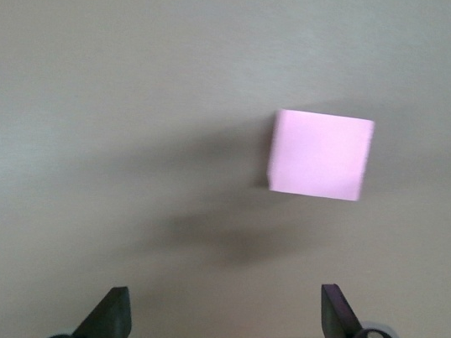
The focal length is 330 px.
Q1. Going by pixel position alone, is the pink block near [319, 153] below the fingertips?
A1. no

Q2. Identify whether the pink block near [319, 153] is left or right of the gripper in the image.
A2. right

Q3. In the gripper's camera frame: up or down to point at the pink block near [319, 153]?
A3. up

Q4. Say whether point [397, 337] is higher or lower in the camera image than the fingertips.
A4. lower

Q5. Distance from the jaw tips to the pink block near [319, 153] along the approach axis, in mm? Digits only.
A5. 82

